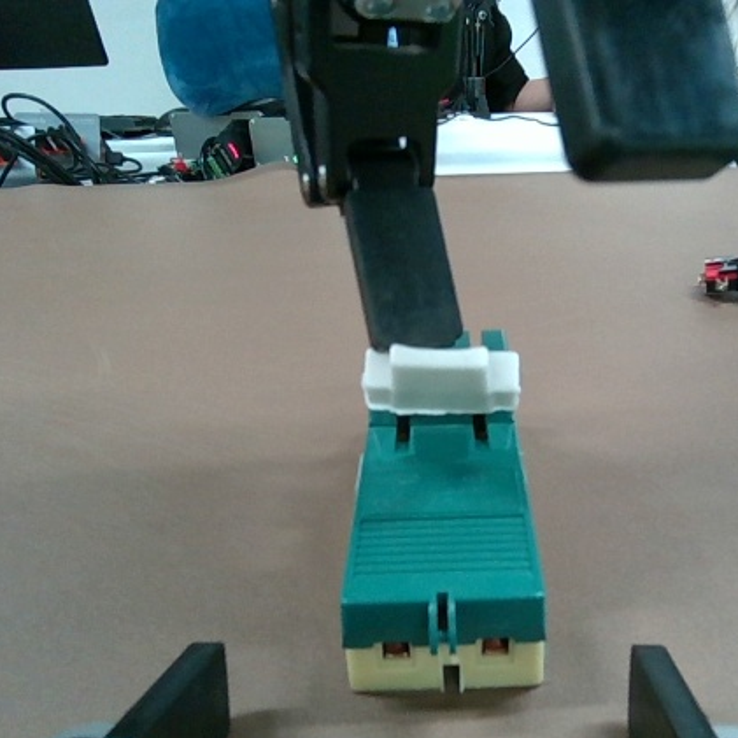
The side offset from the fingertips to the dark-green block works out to 0.3 centimeters right.
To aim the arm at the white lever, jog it 0.1 centimeters right and 7.4 centimeters up.
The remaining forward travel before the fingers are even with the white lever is 2.7 centimeters.
